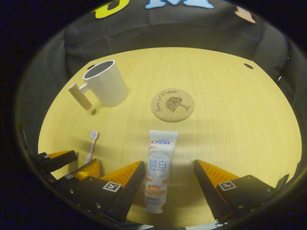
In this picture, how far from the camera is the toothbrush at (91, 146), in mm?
It's 189 mm away.

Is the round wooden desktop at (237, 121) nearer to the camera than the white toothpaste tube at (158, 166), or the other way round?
The white toothpaste tube sits closer.

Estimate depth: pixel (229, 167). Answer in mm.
122 mm or so.

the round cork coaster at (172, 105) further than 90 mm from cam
yes

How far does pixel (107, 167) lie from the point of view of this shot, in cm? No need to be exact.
Pixel (107, 167) sits about 16 cm away.

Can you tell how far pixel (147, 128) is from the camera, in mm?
196 mm from the camera.

